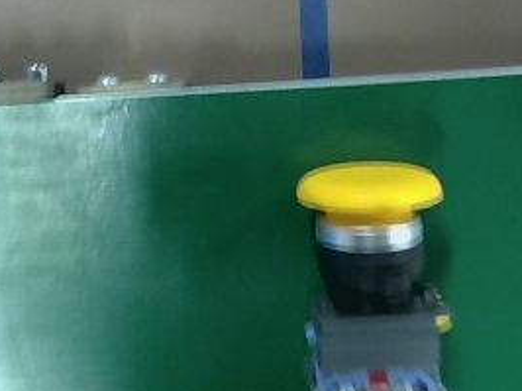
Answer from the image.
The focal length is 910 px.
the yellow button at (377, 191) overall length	4 centimeters.
